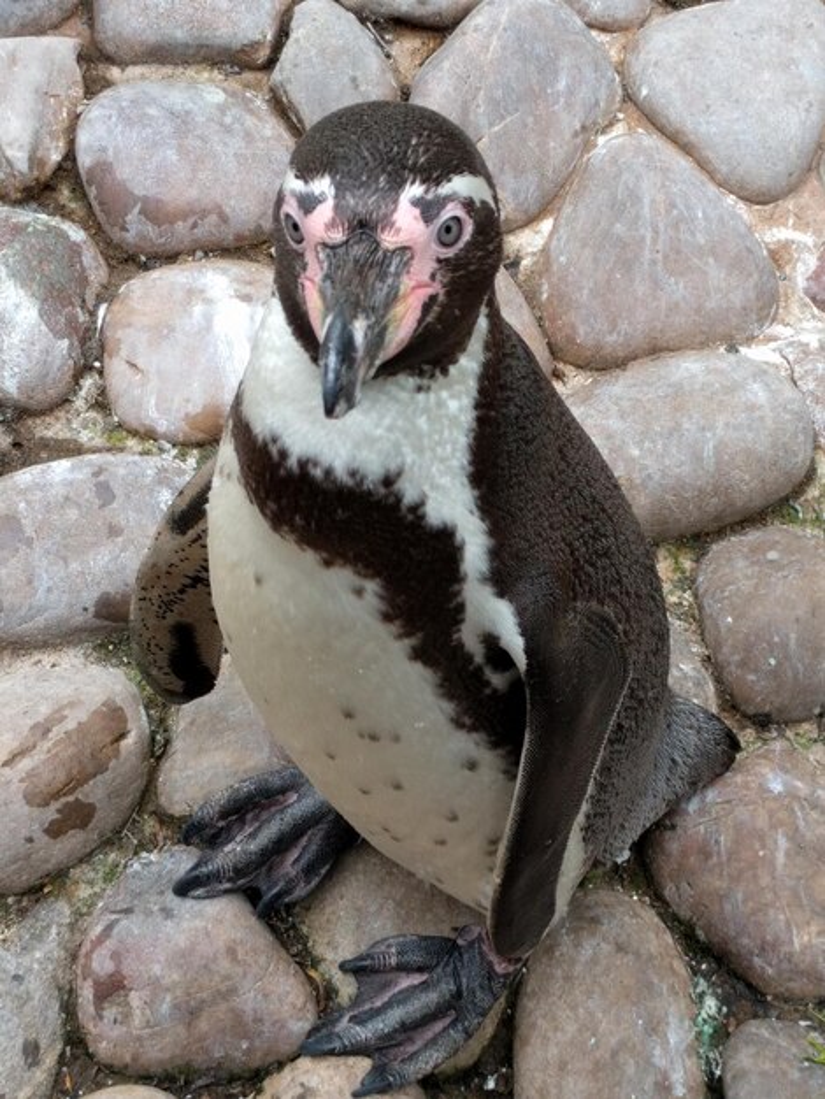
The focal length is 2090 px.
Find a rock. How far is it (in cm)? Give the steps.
Position in the image: (697, 438)
Edges: (580, 422), (811, 452)
Apparent size = √((811 - 580)² + (452 - 422)²) = 233 px
True size ≈ 15.5 cm
Distance = focal length · true size / apparent size = 2090 · 15.5 / 233 = 139.0 cm
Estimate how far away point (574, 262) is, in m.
1.480
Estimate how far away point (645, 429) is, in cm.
138.8
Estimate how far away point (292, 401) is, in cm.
93.0
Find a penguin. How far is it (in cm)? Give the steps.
Position in the image: (415, 594)
Edges: (358, 109), (464, 1036)
Apparent size = √((464 - 358)² + (1036 - 109)²) = 933 px
True size ≈ 43.8 cm
Distance = focal length · true size / apparent size = 2090 · 43.8 / 933 = 98.1 cm
